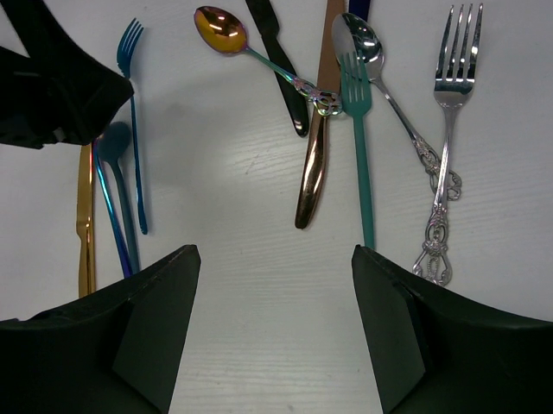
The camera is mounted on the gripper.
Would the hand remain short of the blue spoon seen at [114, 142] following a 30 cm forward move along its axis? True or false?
false
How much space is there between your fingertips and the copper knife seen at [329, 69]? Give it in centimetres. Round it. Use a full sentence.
From the fingertips, the distance to the copper knife seen at [329, 69] comes to 19 cm.
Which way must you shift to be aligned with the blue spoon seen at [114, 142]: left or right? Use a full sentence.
To reach the blue spoon seen at [114, 142], the hand has to go left.
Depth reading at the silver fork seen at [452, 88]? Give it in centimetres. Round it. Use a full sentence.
The silver fork seen at [452, 88] is at a depth of 24 cm.
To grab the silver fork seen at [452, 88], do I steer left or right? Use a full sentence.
Aligning the TCP with the silver fork seen at [452, 88] requires a shift to the right.
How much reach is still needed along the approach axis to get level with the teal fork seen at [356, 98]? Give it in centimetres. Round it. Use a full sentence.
The along-axis distance from the fingertips to the teal fork seen at [356, 98] works out to 16 cm.
